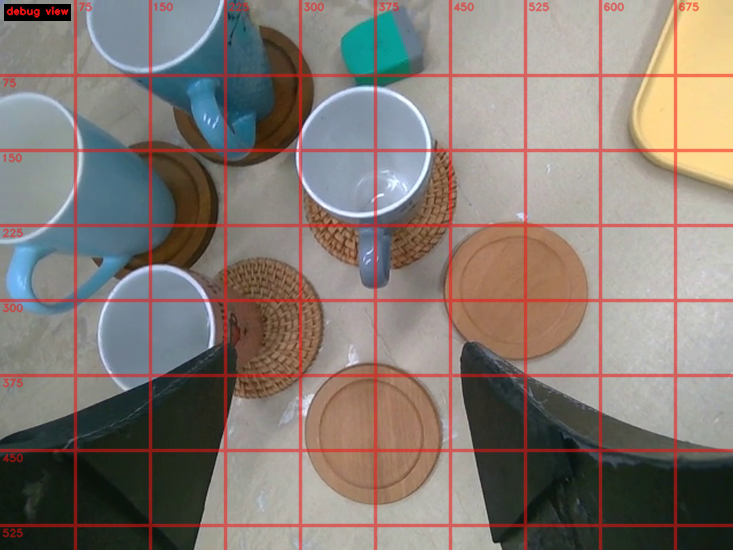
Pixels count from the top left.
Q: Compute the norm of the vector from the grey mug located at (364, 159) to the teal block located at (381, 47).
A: 88 mm
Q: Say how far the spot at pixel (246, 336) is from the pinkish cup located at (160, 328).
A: 55 mm
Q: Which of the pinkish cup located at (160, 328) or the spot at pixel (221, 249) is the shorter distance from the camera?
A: The pinkish cup located at (160, 328)
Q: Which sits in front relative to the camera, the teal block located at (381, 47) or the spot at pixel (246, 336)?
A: The spot at pixel (246, 336)
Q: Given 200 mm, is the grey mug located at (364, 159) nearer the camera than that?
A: No
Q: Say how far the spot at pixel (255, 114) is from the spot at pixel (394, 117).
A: 120 mm
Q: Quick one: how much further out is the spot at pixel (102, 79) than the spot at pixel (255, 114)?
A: 60 mm
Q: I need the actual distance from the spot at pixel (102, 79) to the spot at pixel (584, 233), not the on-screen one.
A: 397 mm
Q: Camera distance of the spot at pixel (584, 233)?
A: 291 mm
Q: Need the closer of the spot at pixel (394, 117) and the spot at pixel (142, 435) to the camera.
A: The spot at pixel (142, 435)
